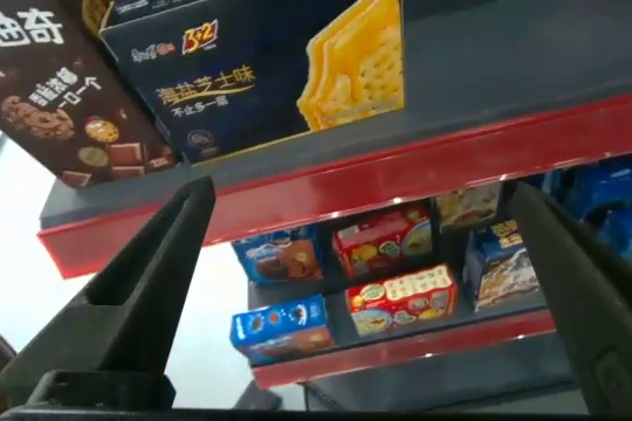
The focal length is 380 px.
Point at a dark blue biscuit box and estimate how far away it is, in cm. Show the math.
Position in the image: (281, 331)
Endpoints: (232, 343), (326, 321)
Size in pixels = √((326 - 232)² + (343 - 321)²) = 97 px
Real size ≈ 13.5 cm
Depth = focal length × real size / size in pixels = 380 × 13.5 / 97 = 52.9 cm
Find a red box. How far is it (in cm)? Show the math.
Position in the image: (396, 302)
Endpoints: (352, 313), (457, 286)
Size in pixels = √((457 - 352)² + (313 - 286)²) = 108 px
Real size ≈ 14.8 cm
Depth = focal length × real size / size in pixels = 380 × 14.8 / 108 = 52.1 cm
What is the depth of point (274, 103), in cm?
24.0
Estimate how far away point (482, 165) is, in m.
0.25
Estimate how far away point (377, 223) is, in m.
0.59
